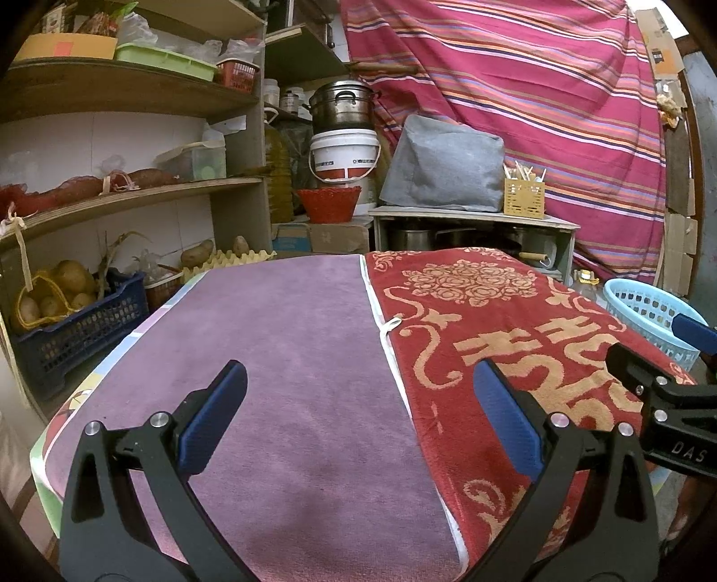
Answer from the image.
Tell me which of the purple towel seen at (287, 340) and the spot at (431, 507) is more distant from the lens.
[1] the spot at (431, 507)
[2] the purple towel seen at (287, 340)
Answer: 2
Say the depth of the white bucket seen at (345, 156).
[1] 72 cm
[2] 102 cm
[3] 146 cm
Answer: 2
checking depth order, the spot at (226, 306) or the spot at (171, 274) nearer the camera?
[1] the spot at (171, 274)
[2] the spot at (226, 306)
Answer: 2
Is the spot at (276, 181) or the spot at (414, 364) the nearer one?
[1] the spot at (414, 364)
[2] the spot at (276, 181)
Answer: 1
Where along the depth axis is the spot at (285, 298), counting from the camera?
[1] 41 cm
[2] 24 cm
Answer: 1
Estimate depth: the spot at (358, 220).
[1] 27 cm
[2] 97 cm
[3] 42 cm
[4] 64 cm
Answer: 2
